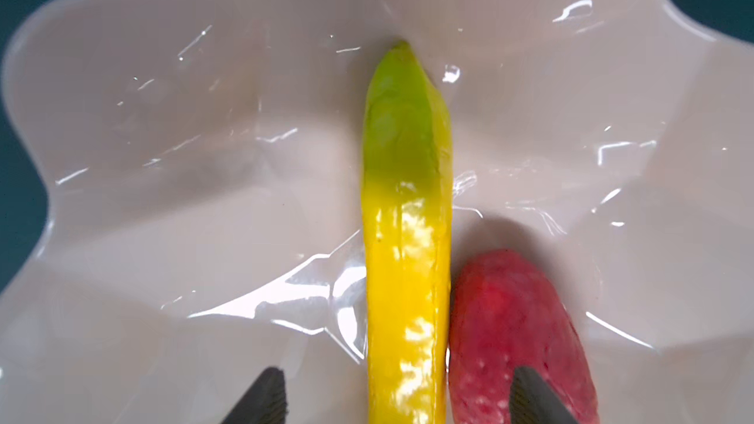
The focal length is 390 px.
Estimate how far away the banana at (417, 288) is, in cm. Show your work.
Real span ≈ 2.6 cm
Edges: (366, 288), (449, 288)
Span in the image = 449 − 366 = 83 px
Distance from the camera = focal length × real span / span in the image = 390 × 2.6 / 83 = 12.2 cm
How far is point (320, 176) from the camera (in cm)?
14.2
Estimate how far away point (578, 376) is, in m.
0.13
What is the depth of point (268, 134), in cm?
13.5
